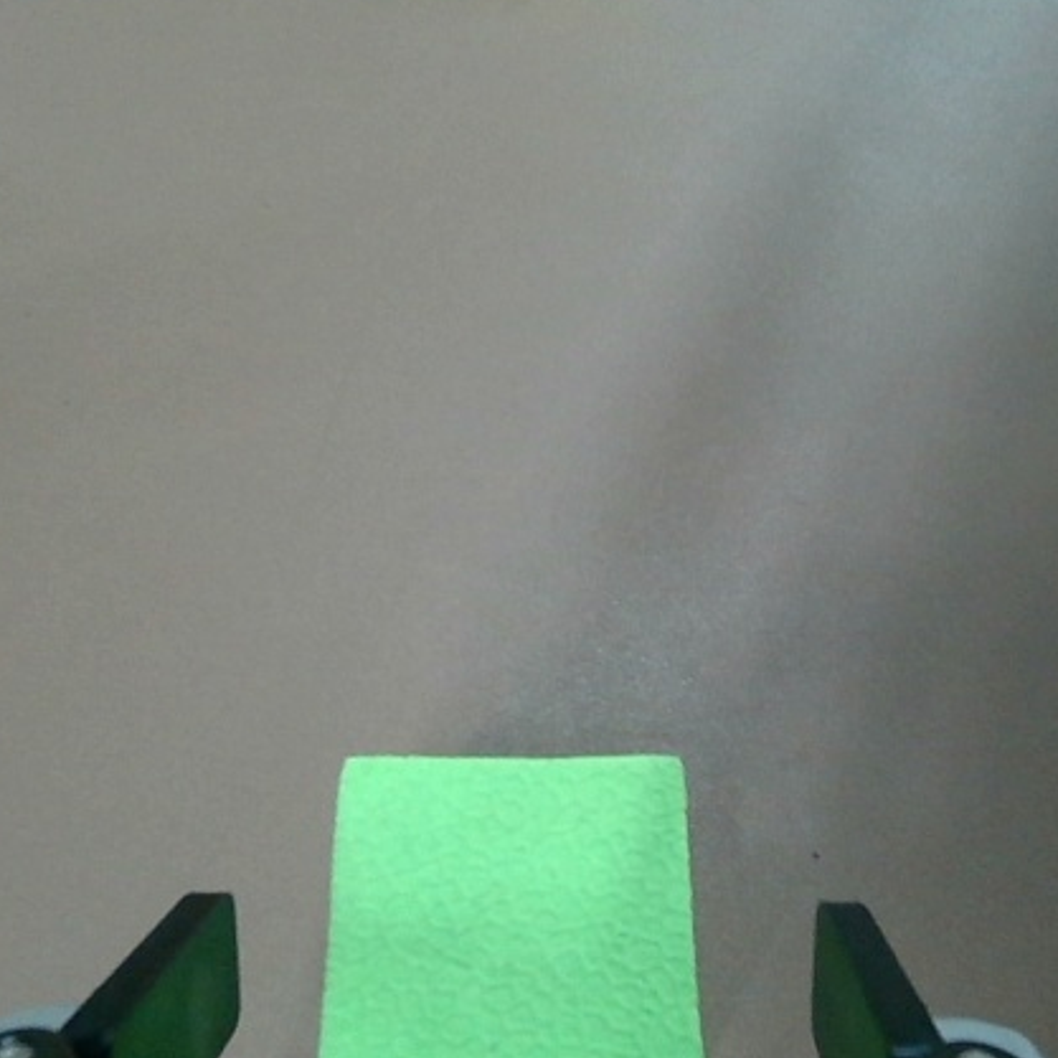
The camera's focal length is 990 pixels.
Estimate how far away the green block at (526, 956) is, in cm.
15.7
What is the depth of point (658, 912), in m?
0.16
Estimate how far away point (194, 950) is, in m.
0.14
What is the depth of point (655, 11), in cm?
35.6
